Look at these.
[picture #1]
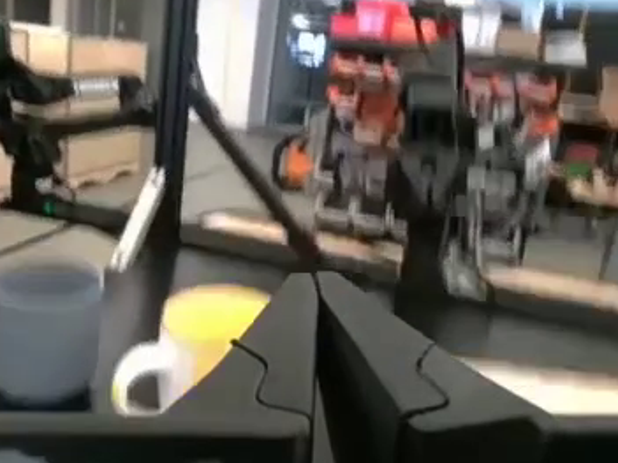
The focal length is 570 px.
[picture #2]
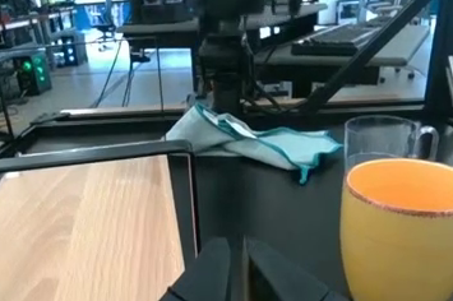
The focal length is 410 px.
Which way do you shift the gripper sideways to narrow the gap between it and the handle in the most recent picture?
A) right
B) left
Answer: A) right
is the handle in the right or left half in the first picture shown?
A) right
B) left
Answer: B) left
